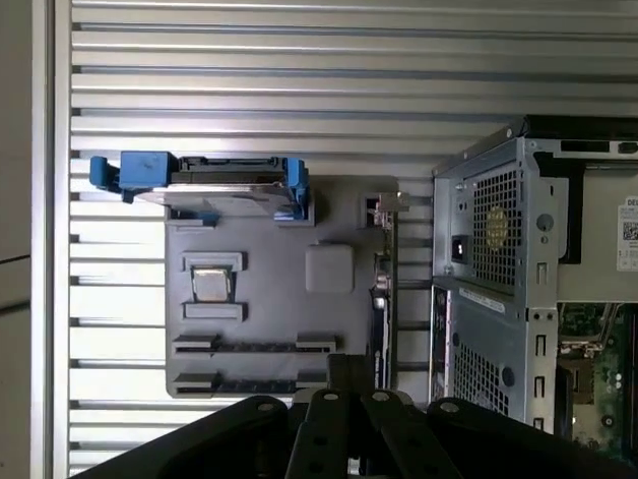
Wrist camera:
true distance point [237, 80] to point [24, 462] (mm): 1433
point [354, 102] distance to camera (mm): 378
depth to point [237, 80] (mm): 377
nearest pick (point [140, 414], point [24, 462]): point [140, 414]
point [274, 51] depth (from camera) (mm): 377
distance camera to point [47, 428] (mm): 379
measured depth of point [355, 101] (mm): 378
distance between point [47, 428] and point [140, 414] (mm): 91
